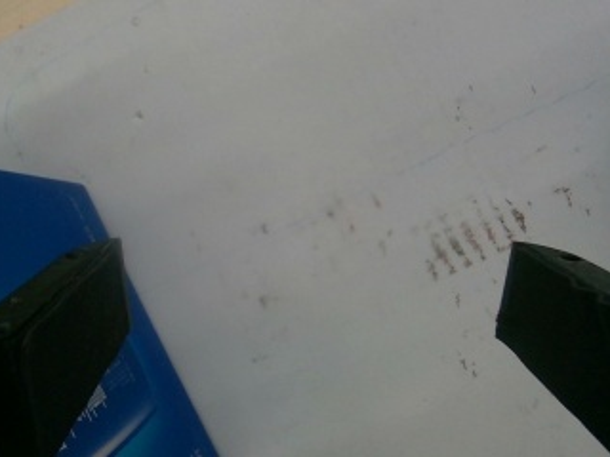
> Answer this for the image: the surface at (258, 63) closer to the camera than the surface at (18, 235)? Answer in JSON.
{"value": false}
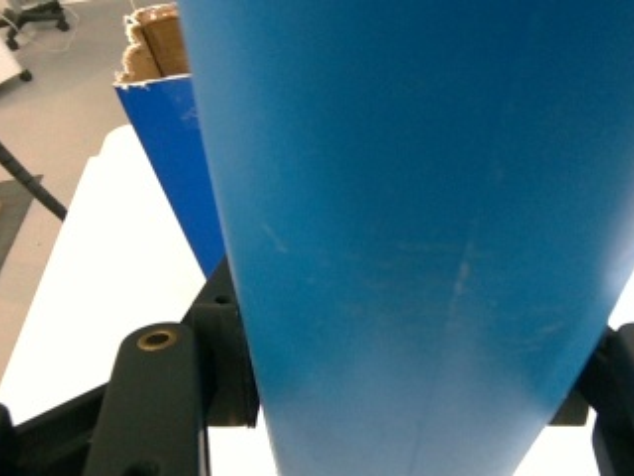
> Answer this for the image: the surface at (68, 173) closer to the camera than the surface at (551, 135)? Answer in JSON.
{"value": false}
